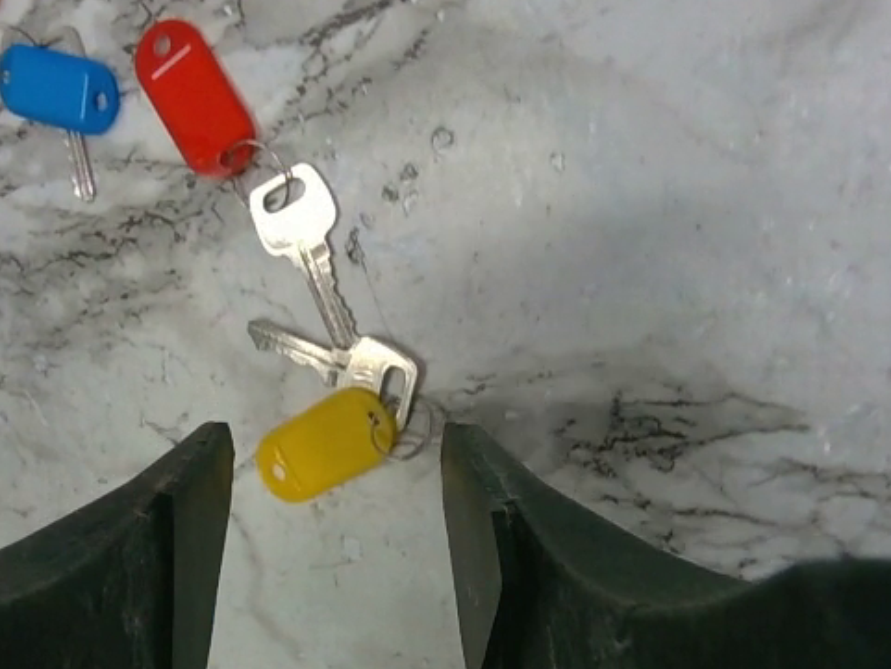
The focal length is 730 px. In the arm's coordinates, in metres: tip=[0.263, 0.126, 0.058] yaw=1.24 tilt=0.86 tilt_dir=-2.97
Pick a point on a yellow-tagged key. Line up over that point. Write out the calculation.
Yellow-tagged key: at (339, 440)
Spot straight below the gripper: (425, 394)
Gap right in the picture: about -0.024 m
Gap up in the picture: about -0.014 m
Picture right, in the arm's axes = (cos(yaw), sin(yaw)) = (cos(1.24), sin(1.24)) = (0.325, 0.946)
Picture up, in the arm's axes = (-sin(yaw), cos(yaw)) = (-0.946, 0.325)
Move = gap right * picture right + gap up * picture up = -0.024 * (0.325, 0.946) + (-0.014) * (-0.946, 0.325) = (0.005, -0.027) m
Goal = tip + move = (0.263, 0.126) + (0.005, -0.027) = (0.268, 0.099) m
Distance to move = sqrt(0.005^2 + (-0.027)^2) = 0.027 m
Already lined up (within 0.02 m)? 0.027 >= 0.02, so no
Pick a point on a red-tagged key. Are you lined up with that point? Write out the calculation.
Red-tagged key: at (195, 100)
Spot straight below the gripper: (425, 394)
Gap right in the picture: about -0.066 m
Gap up in the picture: about 0.077 m
Picture right, in the arm's axes = (cos(yaw), sin(yaw)) = (cos(1.24), sin(1.24)) = (0.325, 0.946)
Picture up, in the arm's axes = (-sin(yaw), cos(yaw)) = (-0.946, 0.325)
Move = gap right * picture right + gap up * picture up = -0.066 * (0.325, 0.946) + 0.077 * (-0.946, 0.325) = (-0.094, -0.037) m
Goal = tip + move = (0.263, 0.126) + (-0.094, -0.037) = (0.169, 0.089) m
Distance to move = sqrt((-0.094)^2 + (-0.037)^2) = 0.101 m
Lined up (within 0.02 m)? 0.101 >= 0.02, so no
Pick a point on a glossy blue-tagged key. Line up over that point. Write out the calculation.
Glossy blue-tagged key: at (52, 88)
Spot straight below the gripper: (425, 394)
Gap right in the picture: about -0.121 m
Gap up in the picture: about 0.085 m
Picture right, in the arm's axes = (cos(yaw), sin(yaw)) = (cos(1.24), sin(1.24)) = (0.325, 0.946)
Picture up, in the arm's axes = (-sin(yaw), cos(yaw)) = (-0.946, 0.325)
Move = gap right * picture right + gap up * picture up = -0.121 * (0.325, 0.946) + 0.085 * (-0.946, 0.325) = (-0.120, -0.087) m
Goal = tip + move = (0.263, 0.126) + (-0.120, -0.087) = (0.143, 0.039) m
Distance to move = sqrt((-0.120)^2 + (-0.087)^2) = 0.148 m
Already lined up (within 0.02 m)? 0.148 >= 0.02, so no
